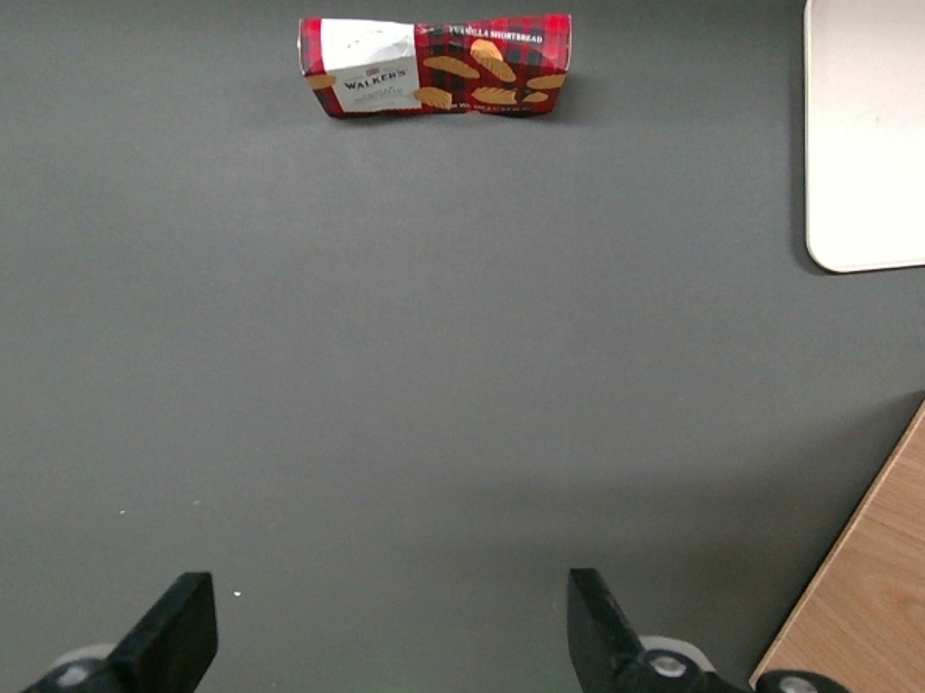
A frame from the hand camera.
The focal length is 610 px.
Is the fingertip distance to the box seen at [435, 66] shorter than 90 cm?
Yes.

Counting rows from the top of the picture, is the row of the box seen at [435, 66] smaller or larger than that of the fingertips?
Smaller.

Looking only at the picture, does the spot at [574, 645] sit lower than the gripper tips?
Yes.

